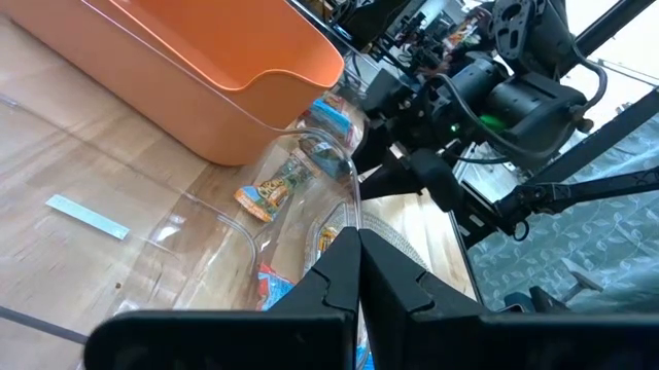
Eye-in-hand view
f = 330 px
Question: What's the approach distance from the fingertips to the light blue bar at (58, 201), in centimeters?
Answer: ~8 centimeters.

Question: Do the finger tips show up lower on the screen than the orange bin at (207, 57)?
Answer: Yep.

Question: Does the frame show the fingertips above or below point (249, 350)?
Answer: Above.

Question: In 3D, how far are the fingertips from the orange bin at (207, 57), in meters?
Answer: ~0.38 meters.

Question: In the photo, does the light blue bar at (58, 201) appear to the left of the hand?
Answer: Yep.

